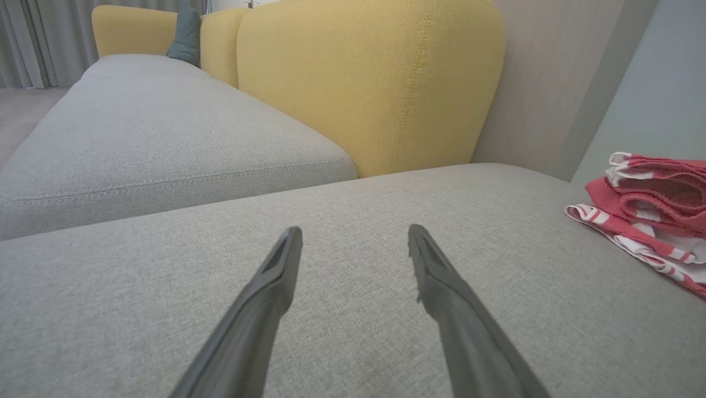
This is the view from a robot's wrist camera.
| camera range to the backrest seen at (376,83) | 21 inches. |
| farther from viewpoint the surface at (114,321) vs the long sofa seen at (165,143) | The long sofa seen at (165,143). |
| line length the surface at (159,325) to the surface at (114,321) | 1 inch. |
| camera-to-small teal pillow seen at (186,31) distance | 69 inches. |
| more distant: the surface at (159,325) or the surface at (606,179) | The surface at (606,179). |
